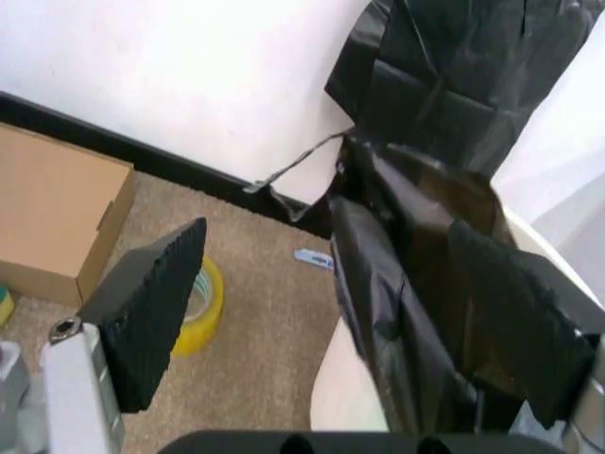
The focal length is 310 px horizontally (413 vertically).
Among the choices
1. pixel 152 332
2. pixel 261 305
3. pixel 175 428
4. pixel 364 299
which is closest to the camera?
pixel 152 332

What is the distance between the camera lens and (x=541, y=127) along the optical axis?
47.7 cm

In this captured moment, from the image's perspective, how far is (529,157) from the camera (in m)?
0.500

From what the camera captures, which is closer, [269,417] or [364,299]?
[364,299]

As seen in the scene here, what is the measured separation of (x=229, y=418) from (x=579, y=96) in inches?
24.18

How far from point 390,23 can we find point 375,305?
33.7cm

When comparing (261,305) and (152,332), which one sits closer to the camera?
(152,332)

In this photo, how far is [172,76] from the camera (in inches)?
18.41

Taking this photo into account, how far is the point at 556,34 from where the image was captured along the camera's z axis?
0.398 m

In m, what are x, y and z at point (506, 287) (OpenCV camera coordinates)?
(0.062, 0.013, 0.092)

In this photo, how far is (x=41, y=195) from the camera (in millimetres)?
414

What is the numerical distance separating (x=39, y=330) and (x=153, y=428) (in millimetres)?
179

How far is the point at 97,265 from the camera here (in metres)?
0.429

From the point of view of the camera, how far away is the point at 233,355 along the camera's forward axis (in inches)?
18.12

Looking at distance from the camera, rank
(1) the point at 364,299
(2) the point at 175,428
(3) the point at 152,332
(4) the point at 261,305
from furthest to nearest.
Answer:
(4) the point at 261,305 → (2) the point at 175,428 → (1) the point at 364,299 → (3) the point at 152,332

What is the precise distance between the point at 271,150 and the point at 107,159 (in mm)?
255

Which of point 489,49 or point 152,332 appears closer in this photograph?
point 152,332

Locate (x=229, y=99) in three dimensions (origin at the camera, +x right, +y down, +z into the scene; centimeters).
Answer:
(-11.4, -15.2, 48.1)

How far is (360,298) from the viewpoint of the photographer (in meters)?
0.163

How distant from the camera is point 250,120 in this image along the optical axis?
0.496 meters

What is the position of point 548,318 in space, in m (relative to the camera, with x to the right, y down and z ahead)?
(0.063, 0.017, 0.078)

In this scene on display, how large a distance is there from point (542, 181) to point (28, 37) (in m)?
0.830

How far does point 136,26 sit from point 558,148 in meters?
0.661
